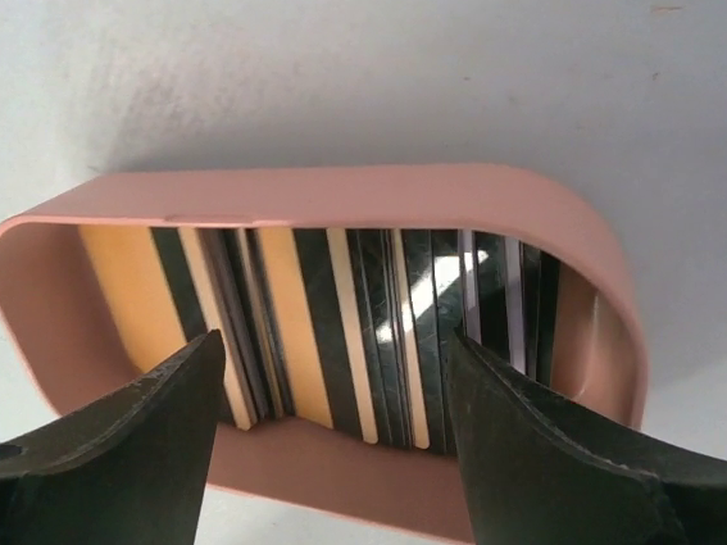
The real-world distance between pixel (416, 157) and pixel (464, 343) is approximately 2.1 inches.
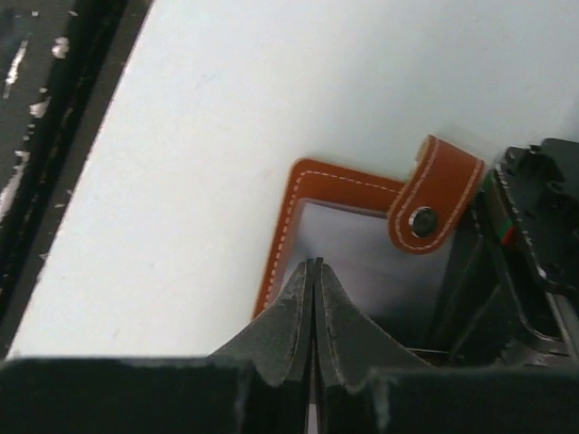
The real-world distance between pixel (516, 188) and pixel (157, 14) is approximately 4.4 inches.
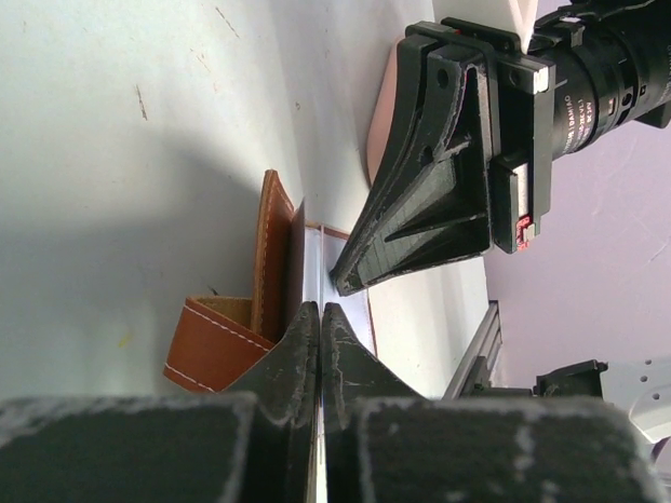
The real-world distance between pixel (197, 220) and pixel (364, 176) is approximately 6.5 inches.
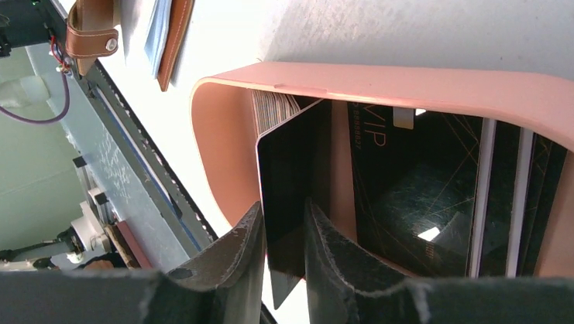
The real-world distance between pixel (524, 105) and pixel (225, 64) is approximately 7.1 inches.
